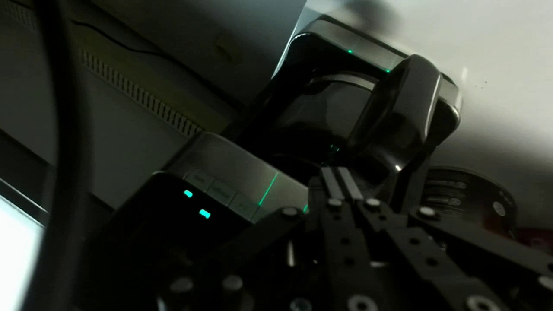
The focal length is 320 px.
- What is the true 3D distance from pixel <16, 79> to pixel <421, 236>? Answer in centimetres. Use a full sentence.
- The vector from pixel <16, 79> to pixel <421, 236> has a length of 82.6 centimetres.
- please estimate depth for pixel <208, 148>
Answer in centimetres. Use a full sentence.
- Looking through the camera, pixel <208, 148> is about 21.5 centimetres away.
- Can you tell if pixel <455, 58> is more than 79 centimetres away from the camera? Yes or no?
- no
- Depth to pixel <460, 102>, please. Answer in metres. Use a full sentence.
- From the lens, pixel <460, 102> is about 0.326 metres away.
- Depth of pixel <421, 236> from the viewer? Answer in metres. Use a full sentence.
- Seen from the camera, pixel <421, 236> lies at a depth of 0.100 metres.
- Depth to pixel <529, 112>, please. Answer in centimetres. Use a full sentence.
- The estimated depth of pixel <529, 112> from the camera is 32.9 centimetres.
